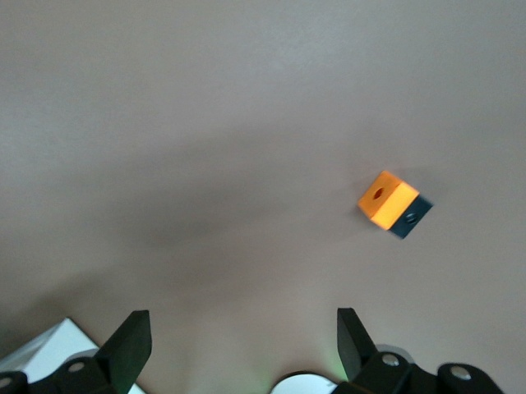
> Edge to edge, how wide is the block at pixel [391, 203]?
3.7 inches
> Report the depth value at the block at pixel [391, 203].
18.3 inches
